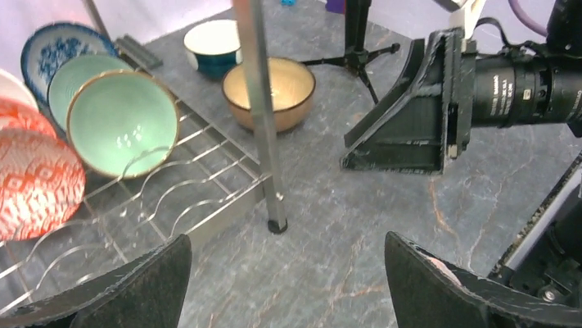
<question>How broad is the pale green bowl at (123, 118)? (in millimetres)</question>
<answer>117 millimetres</answer>
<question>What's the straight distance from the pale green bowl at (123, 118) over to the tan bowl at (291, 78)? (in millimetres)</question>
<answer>243 millimetres</answer>
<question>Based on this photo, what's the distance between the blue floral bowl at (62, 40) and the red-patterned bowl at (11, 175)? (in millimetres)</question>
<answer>209 millimetres</answer>
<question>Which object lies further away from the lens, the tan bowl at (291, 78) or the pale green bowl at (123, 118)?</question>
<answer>the tan bowl</answer>
